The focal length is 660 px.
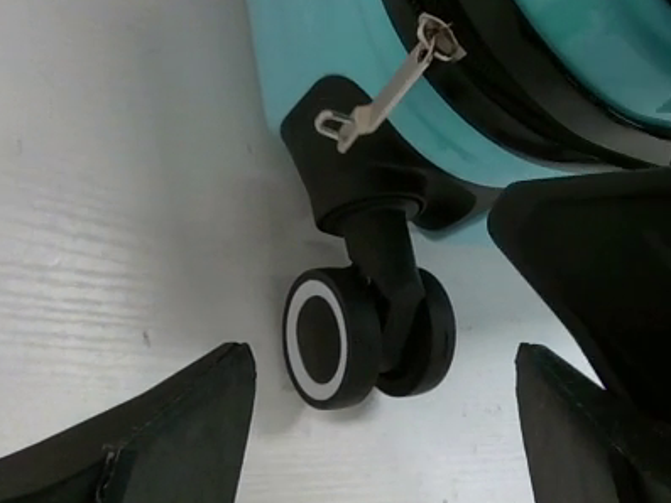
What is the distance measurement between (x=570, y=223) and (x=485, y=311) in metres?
0.231

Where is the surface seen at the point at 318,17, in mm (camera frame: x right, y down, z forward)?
(-5, -80, 233)

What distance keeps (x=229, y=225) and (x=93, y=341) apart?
7.0 cm

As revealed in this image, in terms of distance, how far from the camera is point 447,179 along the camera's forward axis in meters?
0.240

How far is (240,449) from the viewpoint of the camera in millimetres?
140

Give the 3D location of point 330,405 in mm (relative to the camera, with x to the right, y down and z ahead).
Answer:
(-2, 58, 249)

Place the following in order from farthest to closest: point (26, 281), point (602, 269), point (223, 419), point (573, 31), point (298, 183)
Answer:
point (298, 183) > point (26, 281) > point (573, 31) > point (223, 419) > point (602, 269)

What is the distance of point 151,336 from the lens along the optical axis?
0.247 m

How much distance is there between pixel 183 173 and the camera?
0.273 m

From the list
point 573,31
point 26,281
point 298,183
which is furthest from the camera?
point 298,183

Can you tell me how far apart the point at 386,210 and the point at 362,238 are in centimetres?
1.4

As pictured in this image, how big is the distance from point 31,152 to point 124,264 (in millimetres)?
50

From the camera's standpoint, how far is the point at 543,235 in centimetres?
11.5

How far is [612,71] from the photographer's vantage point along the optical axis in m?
0.177

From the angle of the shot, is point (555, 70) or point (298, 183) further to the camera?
point (298, 183)

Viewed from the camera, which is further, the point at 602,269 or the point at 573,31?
the point at 573,31

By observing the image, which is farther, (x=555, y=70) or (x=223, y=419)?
(x=555, y=70)

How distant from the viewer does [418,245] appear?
1.062 feet

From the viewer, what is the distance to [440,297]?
0.261m

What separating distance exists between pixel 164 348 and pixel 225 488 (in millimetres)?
127

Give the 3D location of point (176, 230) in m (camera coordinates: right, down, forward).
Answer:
(-0.061, -0.008, 0.264)

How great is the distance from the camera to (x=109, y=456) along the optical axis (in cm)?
8.5

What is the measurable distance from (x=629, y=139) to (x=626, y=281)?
10.9 cm
